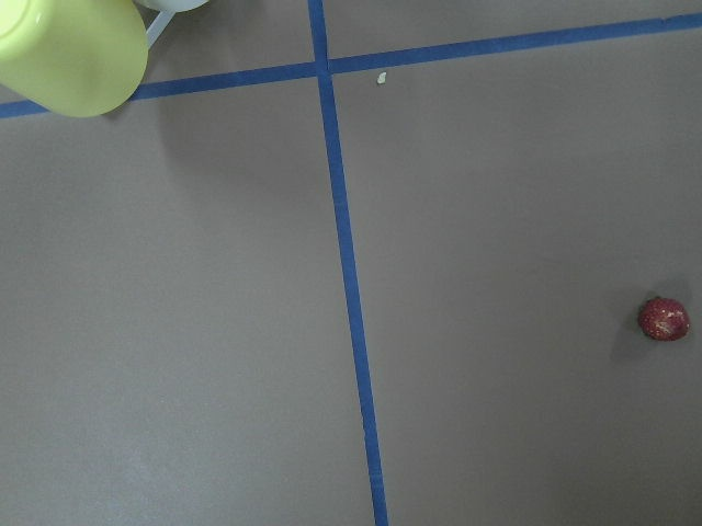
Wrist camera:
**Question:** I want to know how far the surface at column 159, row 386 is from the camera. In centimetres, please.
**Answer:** 37.9 cm.

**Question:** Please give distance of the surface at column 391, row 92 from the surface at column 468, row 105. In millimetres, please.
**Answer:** 55 mm.

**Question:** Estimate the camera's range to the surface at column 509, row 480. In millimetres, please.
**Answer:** 388 mm.

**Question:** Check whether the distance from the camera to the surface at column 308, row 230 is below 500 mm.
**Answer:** Yes.

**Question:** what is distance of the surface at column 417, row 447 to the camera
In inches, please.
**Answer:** 15.2 in.

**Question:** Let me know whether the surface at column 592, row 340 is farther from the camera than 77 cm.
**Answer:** No.

